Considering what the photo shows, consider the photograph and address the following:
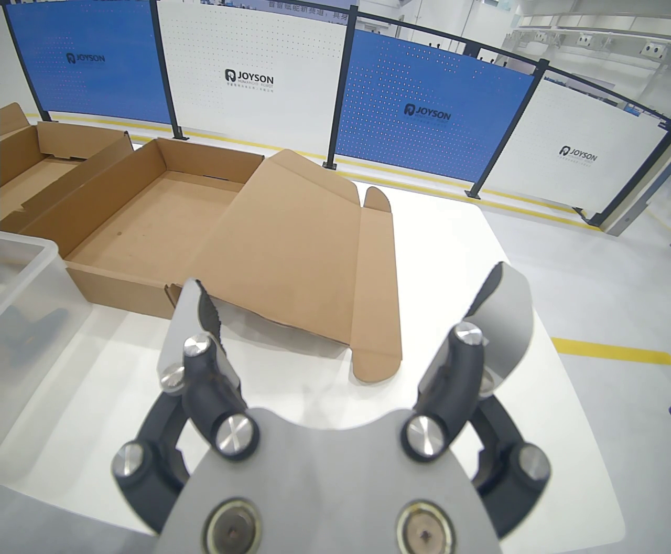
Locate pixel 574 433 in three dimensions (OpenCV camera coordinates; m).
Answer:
(0.285, 0.199, 0.271)

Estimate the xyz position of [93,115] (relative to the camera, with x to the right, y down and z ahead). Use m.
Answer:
(-2.400, -1.498, 2.286)

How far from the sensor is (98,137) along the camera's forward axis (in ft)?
1.467

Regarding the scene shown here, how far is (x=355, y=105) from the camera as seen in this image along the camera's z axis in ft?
6.890

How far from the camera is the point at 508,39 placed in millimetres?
2210

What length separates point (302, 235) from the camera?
1.226 ft

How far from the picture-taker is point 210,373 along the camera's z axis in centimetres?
7.4

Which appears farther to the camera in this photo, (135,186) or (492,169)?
(492,169)

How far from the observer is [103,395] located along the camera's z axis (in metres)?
0.227

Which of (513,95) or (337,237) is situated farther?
(513,95)

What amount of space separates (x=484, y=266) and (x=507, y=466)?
45.4 centimetres

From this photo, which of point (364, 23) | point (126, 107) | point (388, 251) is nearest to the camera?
point (388, 251)

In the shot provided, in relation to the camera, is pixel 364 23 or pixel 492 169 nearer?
pixel 364 23

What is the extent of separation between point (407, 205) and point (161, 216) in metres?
0.472

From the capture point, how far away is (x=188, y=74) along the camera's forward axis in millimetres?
2006

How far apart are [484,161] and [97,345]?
2.873 m

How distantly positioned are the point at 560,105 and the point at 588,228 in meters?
1.338

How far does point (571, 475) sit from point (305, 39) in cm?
252.4

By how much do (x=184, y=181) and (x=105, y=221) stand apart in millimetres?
155

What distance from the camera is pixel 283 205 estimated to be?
39.6cm

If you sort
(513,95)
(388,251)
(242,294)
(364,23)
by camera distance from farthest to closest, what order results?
(513,95) → (364,23) → (388,251) → (242,294)

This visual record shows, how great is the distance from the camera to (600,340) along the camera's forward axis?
145.7cm

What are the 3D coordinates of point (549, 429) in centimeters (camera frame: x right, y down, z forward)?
(25.0, 19.0, 27.1)
